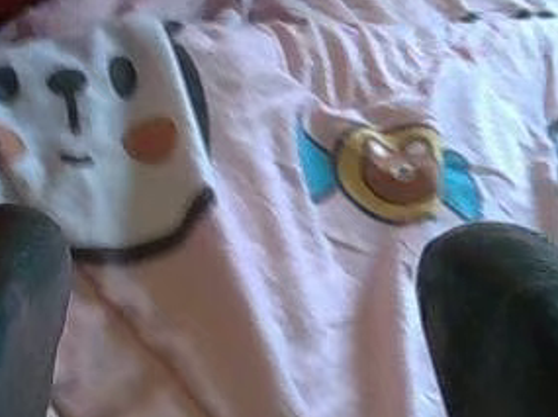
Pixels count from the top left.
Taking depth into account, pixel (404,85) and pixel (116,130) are 20.5 cm apart.
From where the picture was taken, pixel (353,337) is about 41.9 cm away.
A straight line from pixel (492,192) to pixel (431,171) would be 6.8 cm long.
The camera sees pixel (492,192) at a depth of 51.3 cm.
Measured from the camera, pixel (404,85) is 51.8 cm away.
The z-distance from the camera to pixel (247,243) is 39.7 cm.
